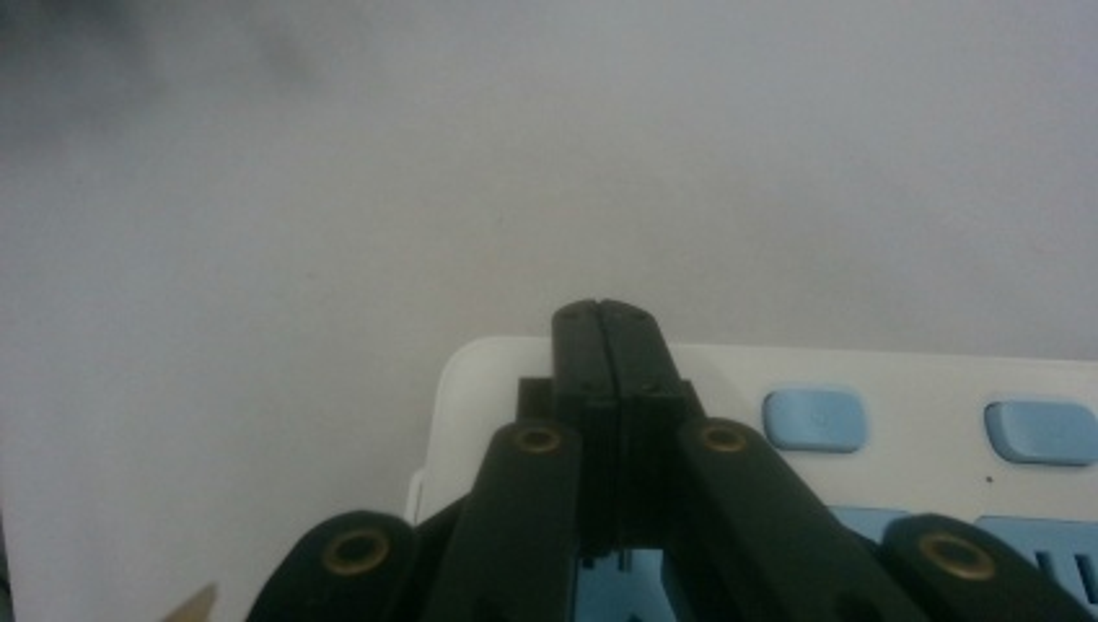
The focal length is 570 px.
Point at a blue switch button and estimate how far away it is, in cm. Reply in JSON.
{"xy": [1042, 434], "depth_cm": 10.3}
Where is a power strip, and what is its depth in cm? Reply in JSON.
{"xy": [928, 467], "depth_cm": 10.4}
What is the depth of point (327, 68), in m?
0.195
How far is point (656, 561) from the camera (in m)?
0.079
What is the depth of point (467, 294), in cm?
15.7
